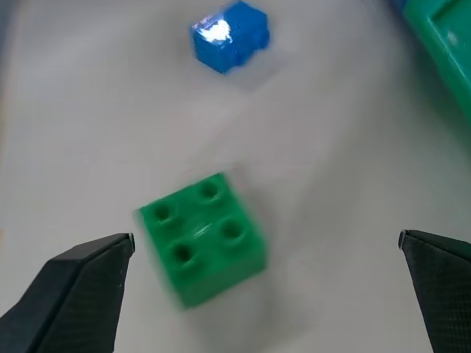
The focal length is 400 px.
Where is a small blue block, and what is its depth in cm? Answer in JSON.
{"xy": [226, 38], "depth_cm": 18.9}
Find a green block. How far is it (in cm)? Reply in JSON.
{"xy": [208, 242], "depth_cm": 13.3}
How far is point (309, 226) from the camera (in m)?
0.16
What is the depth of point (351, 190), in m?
0.17
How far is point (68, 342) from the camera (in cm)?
6.5
